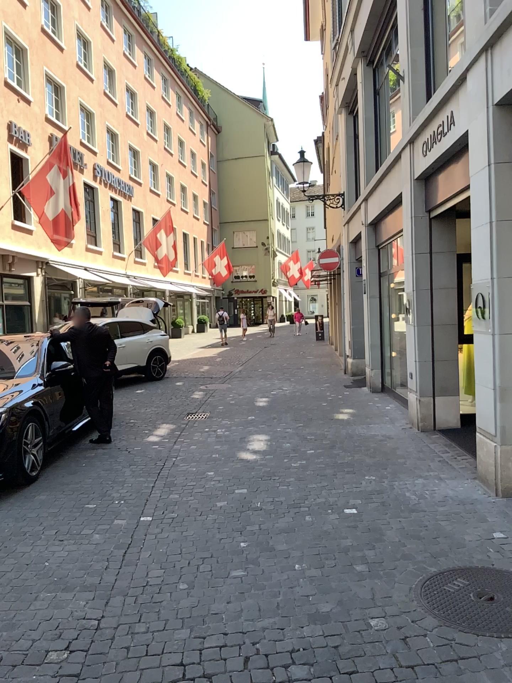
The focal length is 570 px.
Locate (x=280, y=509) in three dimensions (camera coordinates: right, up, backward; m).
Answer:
(0.18, -1.35, -4.54)

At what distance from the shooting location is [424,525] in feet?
13.3

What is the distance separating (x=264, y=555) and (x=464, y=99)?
13.5 feet

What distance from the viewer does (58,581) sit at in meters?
3.49

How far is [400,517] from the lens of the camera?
422cm

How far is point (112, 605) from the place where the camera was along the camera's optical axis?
3.19 meters

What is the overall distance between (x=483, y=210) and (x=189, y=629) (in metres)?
3.74

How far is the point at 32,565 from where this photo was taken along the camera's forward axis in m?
3.73

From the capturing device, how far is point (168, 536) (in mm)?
4148

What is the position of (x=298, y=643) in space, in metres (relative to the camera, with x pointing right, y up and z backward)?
(0.20, -1.46, -2.74)

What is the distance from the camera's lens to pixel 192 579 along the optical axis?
3455mm

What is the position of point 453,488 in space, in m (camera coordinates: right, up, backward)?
(1.65, -1.25, -4.78)

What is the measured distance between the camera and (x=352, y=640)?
2.73m

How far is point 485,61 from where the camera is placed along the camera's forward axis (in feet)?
14.9
